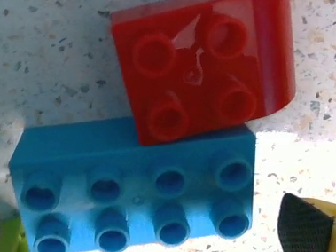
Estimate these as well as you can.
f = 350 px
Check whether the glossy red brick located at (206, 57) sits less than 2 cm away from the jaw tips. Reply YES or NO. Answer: NO
